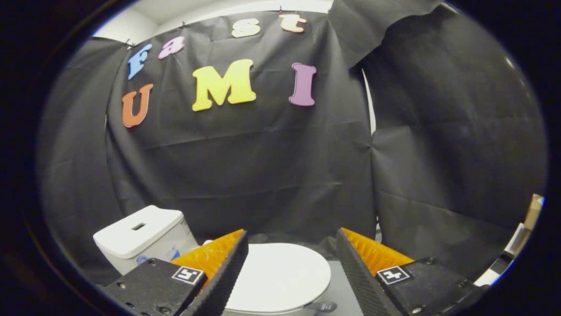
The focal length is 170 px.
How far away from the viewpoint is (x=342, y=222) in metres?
1.04

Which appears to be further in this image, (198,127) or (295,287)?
(198,127)

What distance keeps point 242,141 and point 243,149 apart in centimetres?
5.5

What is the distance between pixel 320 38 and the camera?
861 mm

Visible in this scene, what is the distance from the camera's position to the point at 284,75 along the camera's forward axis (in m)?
0.92

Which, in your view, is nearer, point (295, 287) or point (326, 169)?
point (295, 287)

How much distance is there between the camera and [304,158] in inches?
40.53

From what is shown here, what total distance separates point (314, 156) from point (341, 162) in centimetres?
17.2

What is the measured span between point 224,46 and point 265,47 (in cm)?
28.6

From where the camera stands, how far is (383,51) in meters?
0.56

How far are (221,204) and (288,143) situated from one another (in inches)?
25.02

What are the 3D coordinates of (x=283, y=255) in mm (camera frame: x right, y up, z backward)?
(3, -368, -487)

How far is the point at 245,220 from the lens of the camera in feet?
3.60

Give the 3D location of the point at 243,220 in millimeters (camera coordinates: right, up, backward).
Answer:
(-259, -484, -1097)

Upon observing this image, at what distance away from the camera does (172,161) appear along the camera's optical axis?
100.8 cm

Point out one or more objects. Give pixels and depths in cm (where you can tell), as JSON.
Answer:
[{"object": "toilet lid", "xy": [279, 274], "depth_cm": 39.0}, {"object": "white cistern", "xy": [142, 233]}]

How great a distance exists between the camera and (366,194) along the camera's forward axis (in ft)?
3.15

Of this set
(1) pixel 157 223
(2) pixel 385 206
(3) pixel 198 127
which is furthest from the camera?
(3) pixel 198 127
